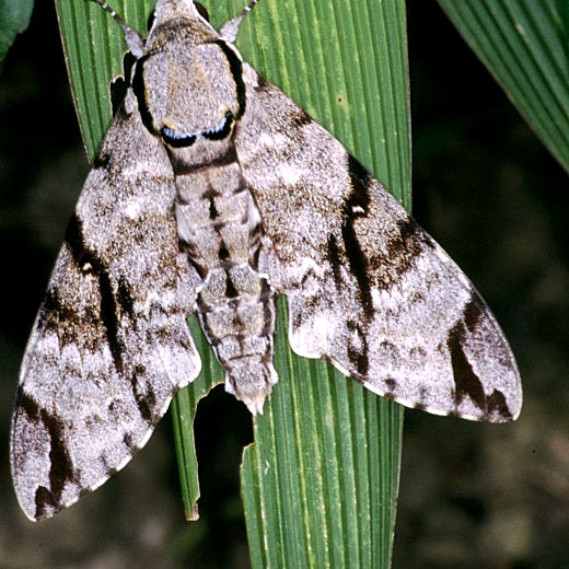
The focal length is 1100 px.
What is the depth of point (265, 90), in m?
0.133
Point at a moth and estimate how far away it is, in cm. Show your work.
Position in the image: (225, 262)
Edges: (46, 297), (431, 240)
Apparent span = √((431 - 46)² + (297 - 240)²) = 389 px
True span ≈ 4.8 cm
Distance from the camera = focal length × true span / apparent span = 1100 × 4.8 / 389 = 13.6 cm
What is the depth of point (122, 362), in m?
0.136
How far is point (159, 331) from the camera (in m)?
0.136
